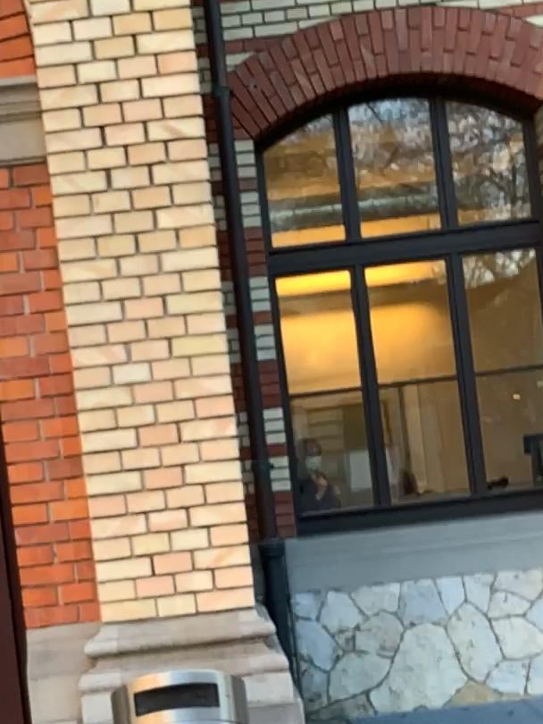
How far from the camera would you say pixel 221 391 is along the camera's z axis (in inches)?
185

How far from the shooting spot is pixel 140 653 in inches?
179

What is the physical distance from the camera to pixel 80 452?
468 centimetres

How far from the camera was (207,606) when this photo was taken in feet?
15.1

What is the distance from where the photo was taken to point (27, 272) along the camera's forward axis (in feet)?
15.7

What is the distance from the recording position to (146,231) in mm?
4670

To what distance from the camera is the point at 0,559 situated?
485 cm

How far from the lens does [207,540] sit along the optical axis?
4.63m
